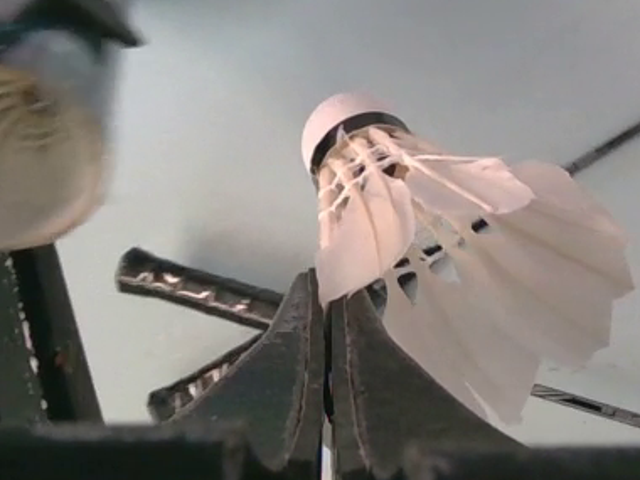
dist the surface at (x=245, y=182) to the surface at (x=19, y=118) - 11.0 inches
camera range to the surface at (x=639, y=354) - 15.5 inches
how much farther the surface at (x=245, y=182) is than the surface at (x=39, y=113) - 10.9 inches
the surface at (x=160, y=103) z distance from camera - 21.2 inches
